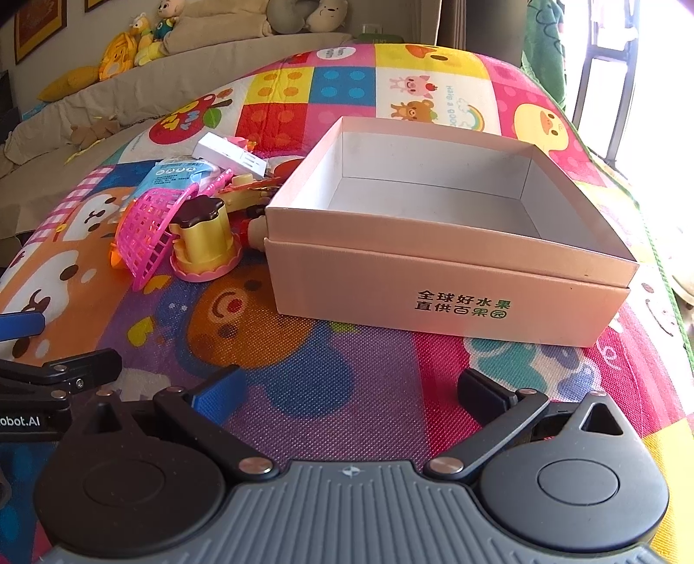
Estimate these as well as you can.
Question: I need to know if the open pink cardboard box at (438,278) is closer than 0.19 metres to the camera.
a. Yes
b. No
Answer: a. Yes

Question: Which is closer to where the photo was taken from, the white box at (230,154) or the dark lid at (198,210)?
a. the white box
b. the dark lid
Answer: b. the dark lid

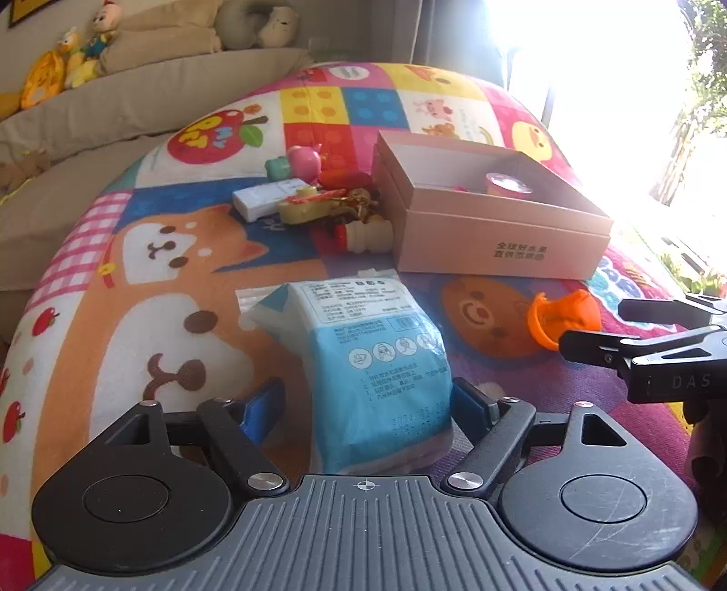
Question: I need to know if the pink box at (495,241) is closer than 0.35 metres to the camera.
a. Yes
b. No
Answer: a. Yes

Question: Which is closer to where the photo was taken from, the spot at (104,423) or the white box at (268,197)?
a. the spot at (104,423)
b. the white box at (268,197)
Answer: a. the spot at (104,423)

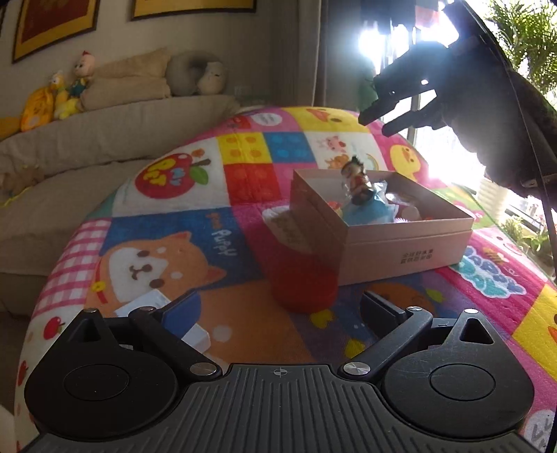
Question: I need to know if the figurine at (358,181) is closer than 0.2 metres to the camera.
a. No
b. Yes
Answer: a. No

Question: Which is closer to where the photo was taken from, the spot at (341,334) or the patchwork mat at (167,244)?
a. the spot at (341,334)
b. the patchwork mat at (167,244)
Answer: a. the spot at (341,334)

